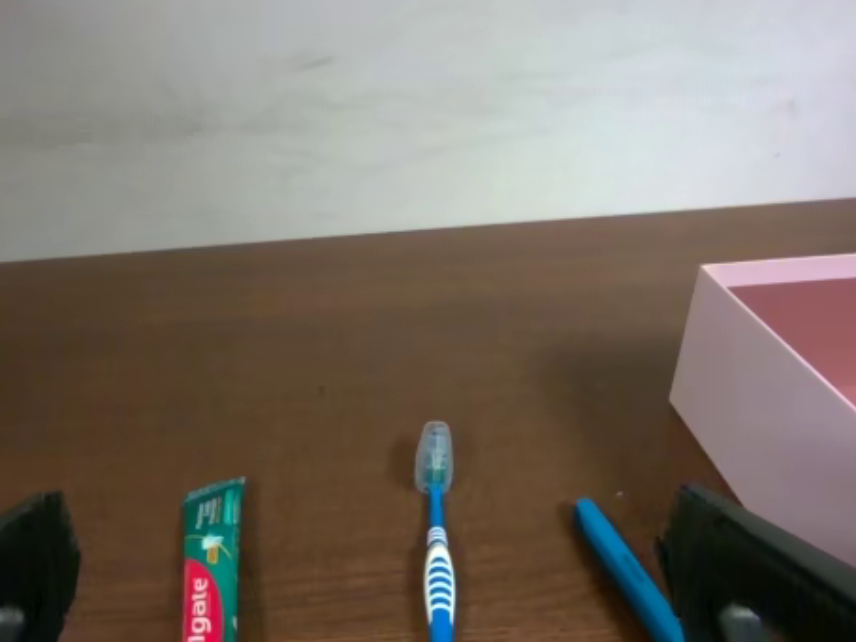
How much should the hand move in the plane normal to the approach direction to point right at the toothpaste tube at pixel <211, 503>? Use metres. left: 0.082 metres, then down: 0.155 metres
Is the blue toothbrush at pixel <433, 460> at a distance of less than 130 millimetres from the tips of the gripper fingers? nope
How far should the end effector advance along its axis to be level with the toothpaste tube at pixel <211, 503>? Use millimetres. roughly 163 millimetres
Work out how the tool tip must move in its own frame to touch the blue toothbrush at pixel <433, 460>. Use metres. right: 0.032 metres, then down: 0.141 metres, then forward: 0.180 metres
